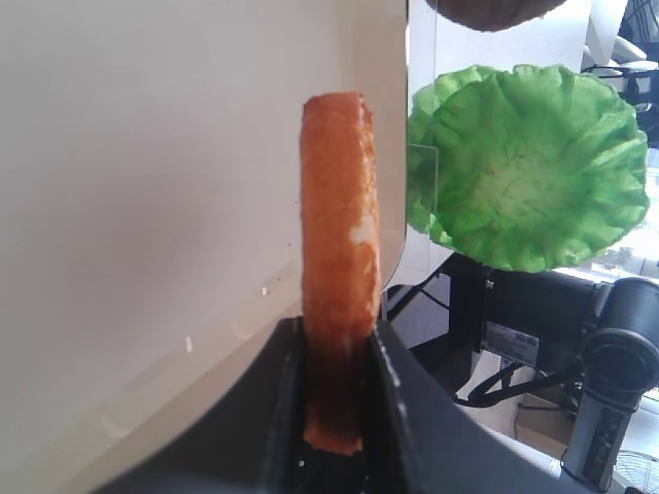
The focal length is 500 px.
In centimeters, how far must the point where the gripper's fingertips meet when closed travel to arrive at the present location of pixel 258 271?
10.9

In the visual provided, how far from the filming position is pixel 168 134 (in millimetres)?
171

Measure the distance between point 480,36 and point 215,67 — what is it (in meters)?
0.231

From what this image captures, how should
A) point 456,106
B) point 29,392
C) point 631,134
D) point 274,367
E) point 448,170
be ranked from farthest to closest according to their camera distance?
1. point 448,170
2. point 456,106
3. point 631,134
4. point 29,392
5. point 274,367

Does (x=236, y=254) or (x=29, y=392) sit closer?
(x=29, y=392)

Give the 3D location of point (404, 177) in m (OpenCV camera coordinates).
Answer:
(0.038, -0.024, 0.258)

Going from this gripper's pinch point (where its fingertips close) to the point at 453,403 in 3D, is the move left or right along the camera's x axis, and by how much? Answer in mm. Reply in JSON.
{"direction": "right", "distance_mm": 19}

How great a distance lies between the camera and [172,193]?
0.583 ft

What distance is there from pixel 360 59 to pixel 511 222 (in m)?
0.129

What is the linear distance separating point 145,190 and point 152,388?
0.077 meters

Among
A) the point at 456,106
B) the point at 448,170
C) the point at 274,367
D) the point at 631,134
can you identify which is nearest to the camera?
the point at 274,367

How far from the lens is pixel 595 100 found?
237 millimetres

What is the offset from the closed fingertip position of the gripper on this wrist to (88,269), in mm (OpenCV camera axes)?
(-77, -14, 38)

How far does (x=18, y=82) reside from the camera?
0.132 metres

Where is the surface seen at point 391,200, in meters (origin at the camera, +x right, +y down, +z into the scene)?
(0.032, -0.013, 0.267)

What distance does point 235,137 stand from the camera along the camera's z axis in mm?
194

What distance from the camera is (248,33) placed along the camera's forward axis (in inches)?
7.34

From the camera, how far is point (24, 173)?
13.8cm

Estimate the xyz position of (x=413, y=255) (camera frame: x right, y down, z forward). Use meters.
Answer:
(0.053, 0.020, 0.324)

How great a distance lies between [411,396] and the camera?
0.082m

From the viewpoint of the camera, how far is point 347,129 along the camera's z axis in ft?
0.346

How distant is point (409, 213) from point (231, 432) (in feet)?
0.795

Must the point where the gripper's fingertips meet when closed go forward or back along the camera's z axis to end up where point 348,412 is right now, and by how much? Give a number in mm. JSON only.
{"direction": "back", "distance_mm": 19}

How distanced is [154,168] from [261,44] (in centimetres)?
6.4

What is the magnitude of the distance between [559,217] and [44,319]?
0.805 feet

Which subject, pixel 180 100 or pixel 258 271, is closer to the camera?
pixel 180 100
